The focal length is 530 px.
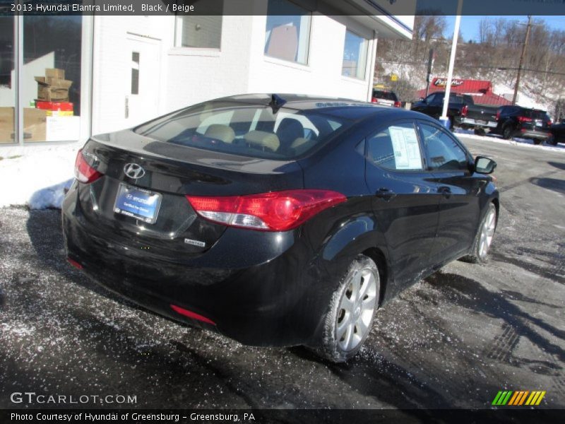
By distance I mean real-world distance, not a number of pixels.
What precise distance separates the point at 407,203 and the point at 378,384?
1.24 m

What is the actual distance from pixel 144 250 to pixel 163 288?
231 millimetres

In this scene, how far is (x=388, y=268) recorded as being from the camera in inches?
139

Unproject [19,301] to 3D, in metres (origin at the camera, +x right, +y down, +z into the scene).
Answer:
(-1.83, 0.62, 3.66)

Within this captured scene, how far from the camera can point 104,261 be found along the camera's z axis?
9.90 feet

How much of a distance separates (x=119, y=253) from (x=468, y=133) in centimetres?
2760

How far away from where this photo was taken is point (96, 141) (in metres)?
3.29

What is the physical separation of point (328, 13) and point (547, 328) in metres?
10.5

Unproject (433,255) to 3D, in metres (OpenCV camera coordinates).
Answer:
(1.24, 0.36, 4.31)

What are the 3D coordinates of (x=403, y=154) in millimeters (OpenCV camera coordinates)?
(883, -420, 3844)

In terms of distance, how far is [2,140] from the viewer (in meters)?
8.62

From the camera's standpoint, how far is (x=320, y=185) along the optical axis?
2.88m

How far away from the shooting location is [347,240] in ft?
9.83

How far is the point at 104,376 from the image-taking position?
2.88 m

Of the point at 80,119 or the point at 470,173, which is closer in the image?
the point at 470,173

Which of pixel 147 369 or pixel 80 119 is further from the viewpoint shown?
pixel 80 119

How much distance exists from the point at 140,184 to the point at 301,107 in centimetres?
140

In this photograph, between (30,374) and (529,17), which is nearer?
(30,374)

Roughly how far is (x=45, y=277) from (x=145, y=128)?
1439 millimetres

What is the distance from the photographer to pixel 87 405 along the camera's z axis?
104 inches

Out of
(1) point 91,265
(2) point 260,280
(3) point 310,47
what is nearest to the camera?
(2) point 260,280

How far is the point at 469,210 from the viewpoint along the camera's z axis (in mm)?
4906

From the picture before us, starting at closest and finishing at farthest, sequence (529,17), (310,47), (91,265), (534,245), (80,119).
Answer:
(91,265) < (534,245) < (80,119) < (310,47) < (529,17)
